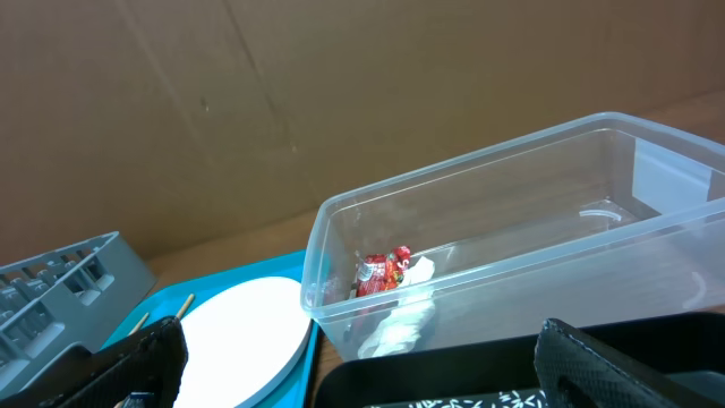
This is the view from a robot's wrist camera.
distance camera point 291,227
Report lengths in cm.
62.9 centimeters
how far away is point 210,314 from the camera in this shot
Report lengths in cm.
45.0 centimeters
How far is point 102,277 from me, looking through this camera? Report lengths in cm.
52.9 centimeters
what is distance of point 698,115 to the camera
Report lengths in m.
0.511 meters
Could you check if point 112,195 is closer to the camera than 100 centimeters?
yes
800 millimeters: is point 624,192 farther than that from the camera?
no
